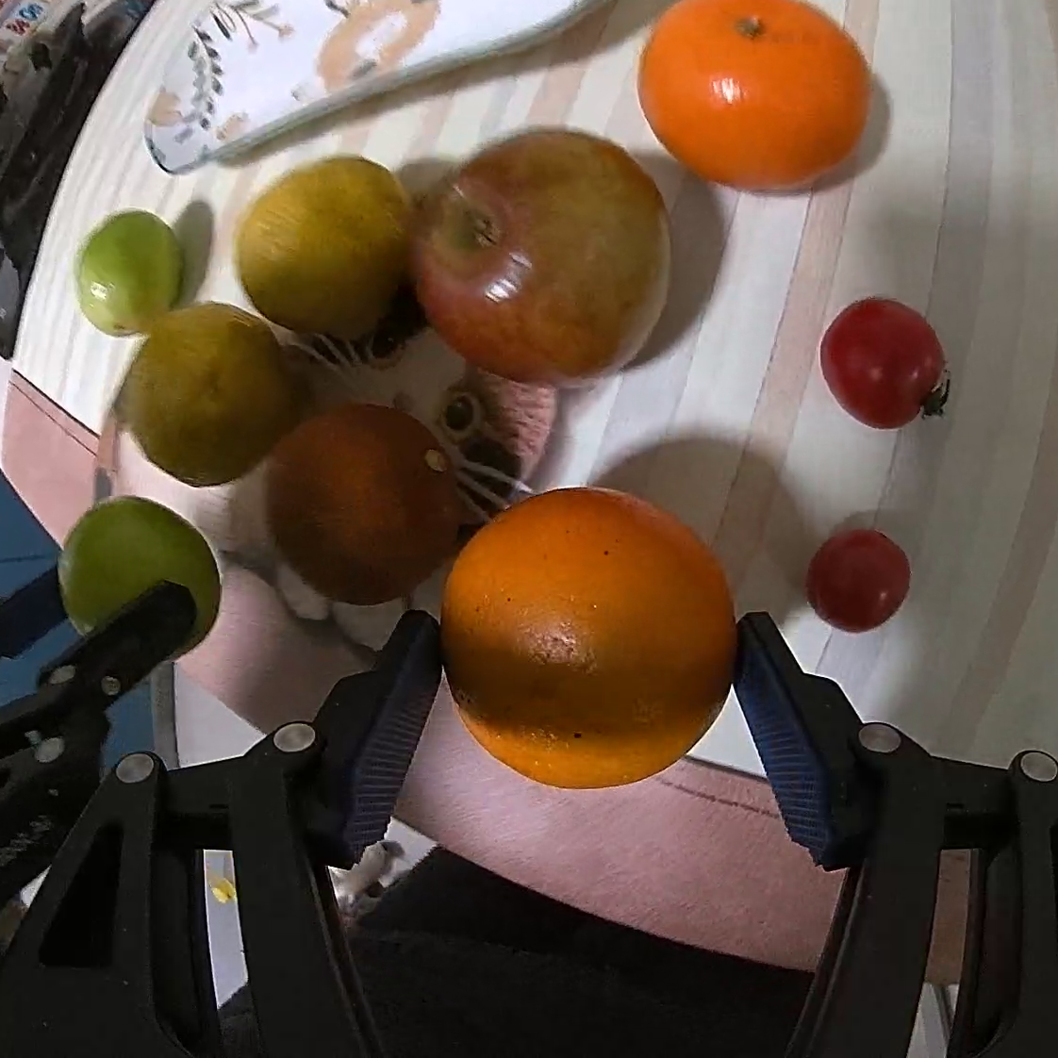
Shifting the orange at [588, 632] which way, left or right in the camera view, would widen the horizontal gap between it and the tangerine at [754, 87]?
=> left
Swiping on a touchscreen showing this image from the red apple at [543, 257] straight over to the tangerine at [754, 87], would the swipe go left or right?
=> right
